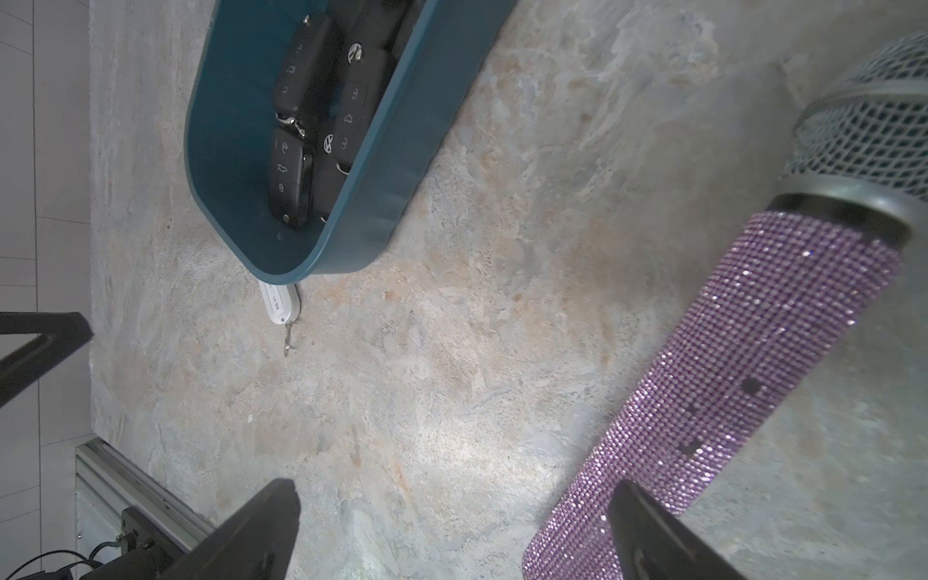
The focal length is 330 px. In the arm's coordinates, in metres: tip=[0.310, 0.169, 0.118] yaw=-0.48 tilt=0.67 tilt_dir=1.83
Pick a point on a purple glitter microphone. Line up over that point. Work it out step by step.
Purple glitter microphone: pixel (813, 258)
Where the gripper would land: (539, 400)
Error right in the picture ~ 0.097 m
Error up in the picture ~ 0.065 m
Picture right, in the arm's axes = (cos(yaw), sin(yaw)) = (cos(-0.48), sin(-0.48)) = (0.887, -0.462)
Picture up, in the arm's axes = (-sin(yaw), cos(yaw)) = (0.462, 0.887)
Move = error right * picture right + error up * picture up = 0.097 * (0.887, -0.462) + 0.065 * (0.462, 0.887) = (0.116, 0.013) m
Target = tip + move = (0.310, 0.169) + (0.116, 0.013) = (0.426, 0.182) m
Length of the move = sqrt(0.116**2 + 0.013**2) = 0.117 m
Lined up to begin with (within 0.02 m)? 0.117 >= 0.02, so no
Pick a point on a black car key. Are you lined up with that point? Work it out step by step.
Black car key: pixel (291, 155)
Where the gripper would land: (539, 400)
Error right in the picture ~ -0.178 m
Error up in the picture ~ 0.156 m
Picture right, in the arm's axes = (cos(yaw), sin(yaw)) = (cos(-0.48), sin(-0.48)) = (0.887, -0.462)
Picture up, in the arm's axes = (-sin(yaw), cos(yaw)) = (0.462, 0.887)
Move = error right * picture right + error up * picture up = -0.178 * (0.887, -0.462) + 0.156 * (0.462, 0.887) = (-0.086, 0.221) m
Target = tip + move = (0.310, 0.169) + (-0.086, 0.221) = (0.224, 0.390) m
Length of the move = sqrt((-0.086)**2 + 0.221**2) = 0.237 m
Lined up (within 0.02 m)? 0.237 >= 0.02, so no
